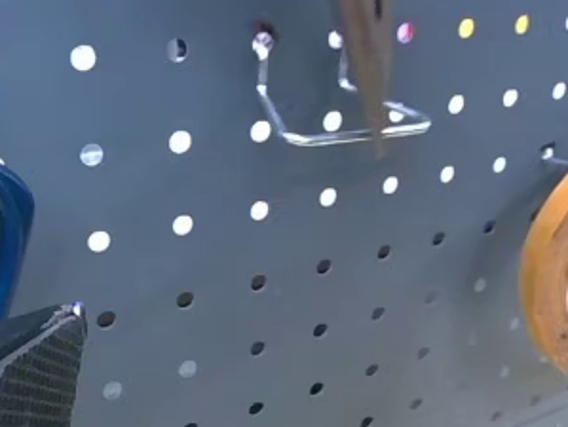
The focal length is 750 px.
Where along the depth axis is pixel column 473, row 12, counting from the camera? 226 millimeters.
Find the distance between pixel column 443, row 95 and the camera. 232 millimeters.
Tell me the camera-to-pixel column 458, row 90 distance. 234 millimeters.
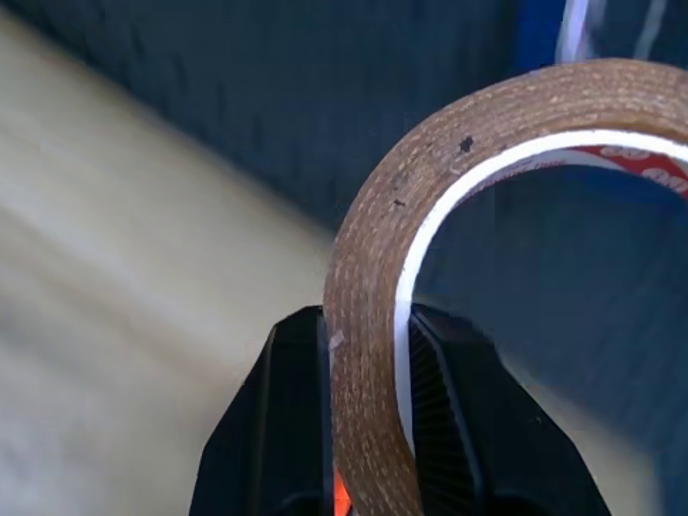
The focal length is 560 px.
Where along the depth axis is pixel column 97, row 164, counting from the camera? 257 millimeters.
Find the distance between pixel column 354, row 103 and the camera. 267 millimeters.
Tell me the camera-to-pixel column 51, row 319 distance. 205 millimeters.
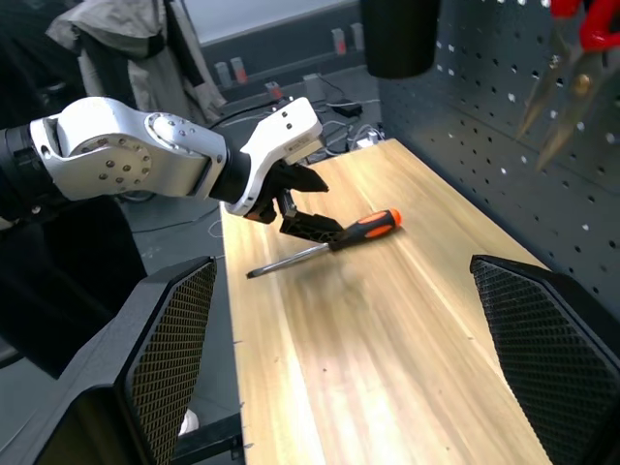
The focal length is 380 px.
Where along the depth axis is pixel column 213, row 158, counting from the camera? 312 millimeters.
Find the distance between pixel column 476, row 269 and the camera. 103 millimeters.
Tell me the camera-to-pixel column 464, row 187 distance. 443 millimeters.
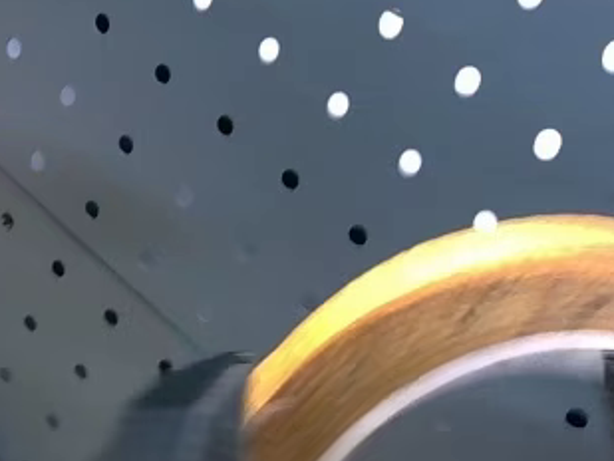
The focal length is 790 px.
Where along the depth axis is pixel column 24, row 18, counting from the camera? 228 millimeters.
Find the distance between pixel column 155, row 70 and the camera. 212 millimeters.
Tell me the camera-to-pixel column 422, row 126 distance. 184 millimeters.
